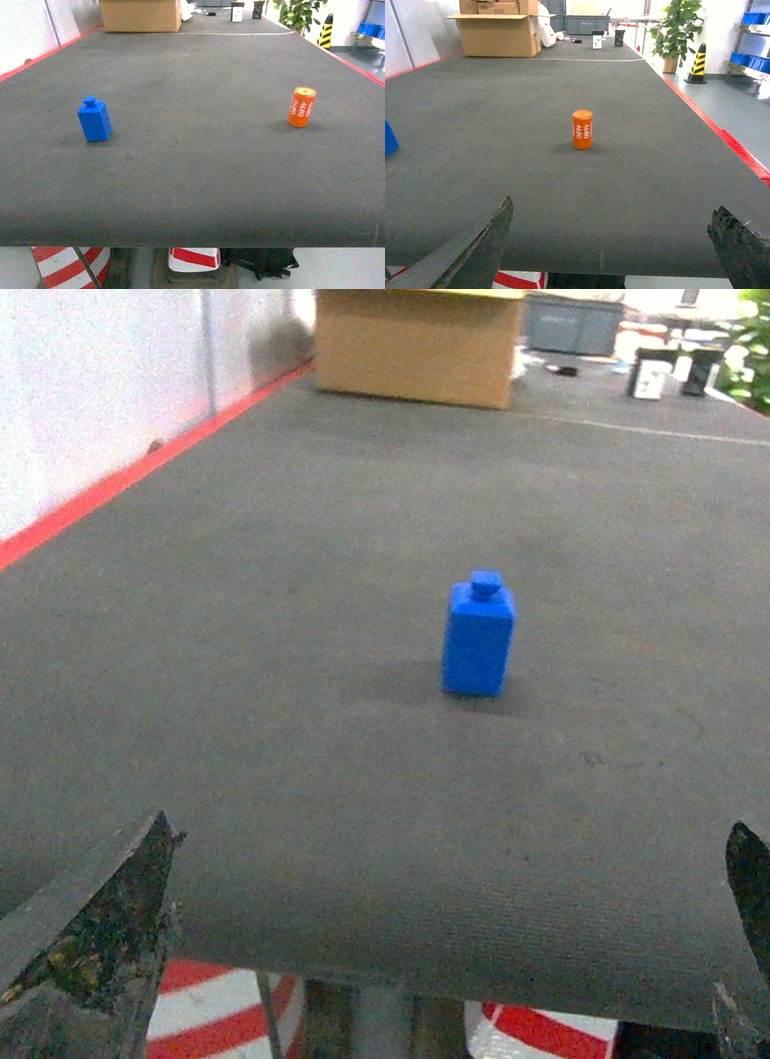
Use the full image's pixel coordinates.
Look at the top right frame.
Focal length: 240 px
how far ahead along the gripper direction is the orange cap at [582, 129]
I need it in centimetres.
40.3 centimetres
